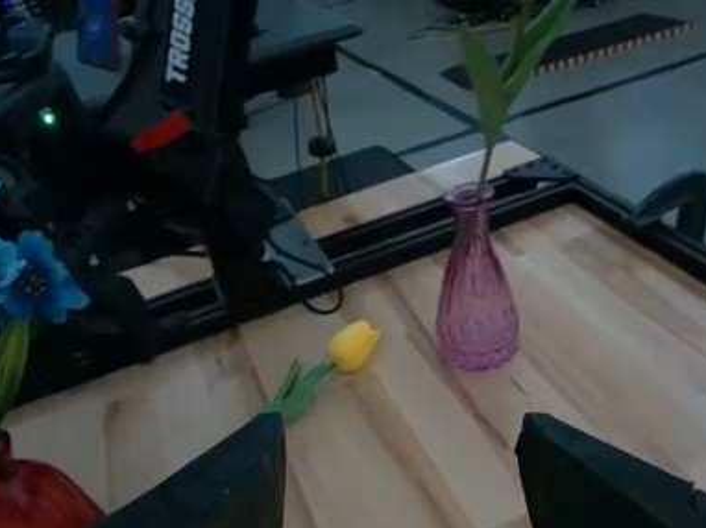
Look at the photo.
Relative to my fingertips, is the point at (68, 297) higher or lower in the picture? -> In the picture, the point at (68, 297) appears higher than the fingertips.
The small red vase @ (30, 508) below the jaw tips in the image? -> Yes.
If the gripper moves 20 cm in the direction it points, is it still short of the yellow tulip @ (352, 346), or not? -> yes
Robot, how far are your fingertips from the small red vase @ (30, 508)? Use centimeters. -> The fingertips are 35.2 cm from the small red vase @ (30, 508).
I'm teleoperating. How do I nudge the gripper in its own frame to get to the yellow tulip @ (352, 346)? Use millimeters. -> The fingertips will meet the yellow tulip @ (352, 346) after a gripper-frame move of 12 mm left, 127 mm down and 365 mm forward.
